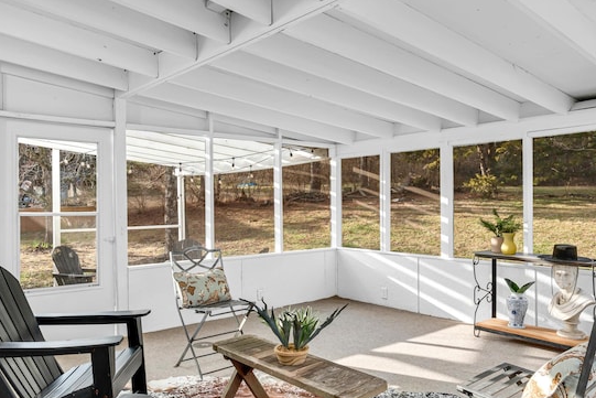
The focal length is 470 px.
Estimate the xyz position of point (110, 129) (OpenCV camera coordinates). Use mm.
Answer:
(-1855, -687, 4695)

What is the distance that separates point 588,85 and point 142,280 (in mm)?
4627

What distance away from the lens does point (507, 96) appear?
15.3 ft

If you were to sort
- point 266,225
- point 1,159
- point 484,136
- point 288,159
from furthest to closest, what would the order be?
point 266,225
point 288,159
point 484,136
point 1,159

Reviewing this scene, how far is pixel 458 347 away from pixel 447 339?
282 mm

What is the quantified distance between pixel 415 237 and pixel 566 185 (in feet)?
6.29

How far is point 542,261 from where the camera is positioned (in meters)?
4.29

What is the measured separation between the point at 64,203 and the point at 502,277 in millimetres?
4508

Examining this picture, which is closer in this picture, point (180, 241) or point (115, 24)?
point (115, 24)

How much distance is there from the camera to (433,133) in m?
5.63

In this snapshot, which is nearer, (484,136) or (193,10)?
(193,10)

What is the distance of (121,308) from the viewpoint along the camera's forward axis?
4711 millimetres

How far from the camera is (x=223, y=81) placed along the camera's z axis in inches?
171

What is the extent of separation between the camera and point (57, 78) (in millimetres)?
4354

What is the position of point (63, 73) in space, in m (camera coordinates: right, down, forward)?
(-1.96, -1.05, 3.96)

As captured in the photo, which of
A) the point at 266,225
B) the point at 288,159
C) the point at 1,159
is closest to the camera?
the point at 1,159

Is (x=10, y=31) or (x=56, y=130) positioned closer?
(x=10, y=31)

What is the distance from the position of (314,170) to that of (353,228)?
1.13 m

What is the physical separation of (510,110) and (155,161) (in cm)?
397

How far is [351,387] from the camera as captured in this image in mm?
2313

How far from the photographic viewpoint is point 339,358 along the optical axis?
408cm

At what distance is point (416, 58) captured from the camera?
3.64 meters

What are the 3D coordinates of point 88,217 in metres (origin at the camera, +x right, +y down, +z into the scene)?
(-2.02, 0.18, 4.56)
